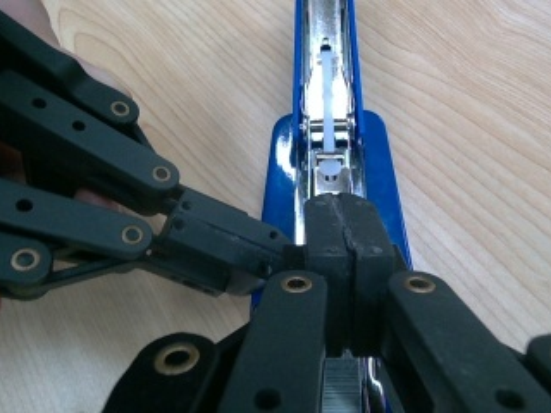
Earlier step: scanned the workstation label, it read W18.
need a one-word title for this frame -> Grippers
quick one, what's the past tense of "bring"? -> It's "brought"
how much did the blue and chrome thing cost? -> Can't tell from a photo
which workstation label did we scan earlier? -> The workstation label scanned earlier was W18.
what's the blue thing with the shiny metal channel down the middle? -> It's a stapler.
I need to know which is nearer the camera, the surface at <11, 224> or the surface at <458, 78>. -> surface at <11, 224>
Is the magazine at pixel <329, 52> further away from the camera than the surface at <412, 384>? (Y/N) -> Y
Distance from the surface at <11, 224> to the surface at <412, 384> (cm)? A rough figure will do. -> 9
